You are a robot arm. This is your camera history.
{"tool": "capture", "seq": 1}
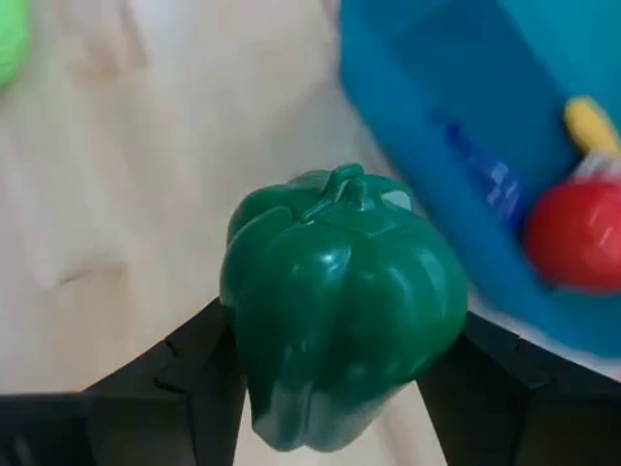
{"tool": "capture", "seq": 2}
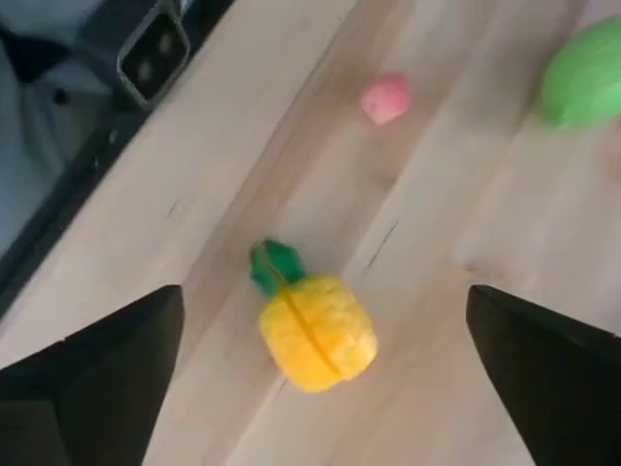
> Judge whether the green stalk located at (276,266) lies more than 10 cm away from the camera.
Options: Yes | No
Yes
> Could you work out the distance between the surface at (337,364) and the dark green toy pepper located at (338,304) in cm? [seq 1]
1.1 cm
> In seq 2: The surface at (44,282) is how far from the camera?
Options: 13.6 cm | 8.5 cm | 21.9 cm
21.9 cm
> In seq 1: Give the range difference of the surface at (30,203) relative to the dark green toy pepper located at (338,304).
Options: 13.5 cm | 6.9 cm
13.5 cm
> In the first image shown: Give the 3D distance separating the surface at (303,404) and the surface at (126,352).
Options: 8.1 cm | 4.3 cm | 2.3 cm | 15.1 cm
15.1 cm
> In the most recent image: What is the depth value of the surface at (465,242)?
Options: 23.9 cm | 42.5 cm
23.9 cm
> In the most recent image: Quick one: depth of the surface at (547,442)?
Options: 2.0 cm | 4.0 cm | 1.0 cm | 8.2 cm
8.2 cm
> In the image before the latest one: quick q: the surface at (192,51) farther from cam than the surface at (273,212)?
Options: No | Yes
Yes
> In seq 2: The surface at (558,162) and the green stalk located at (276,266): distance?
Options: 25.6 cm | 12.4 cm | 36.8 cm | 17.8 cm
17.8 cm
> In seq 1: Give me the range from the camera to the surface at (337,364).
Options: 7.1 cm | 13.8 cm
7.1 cm
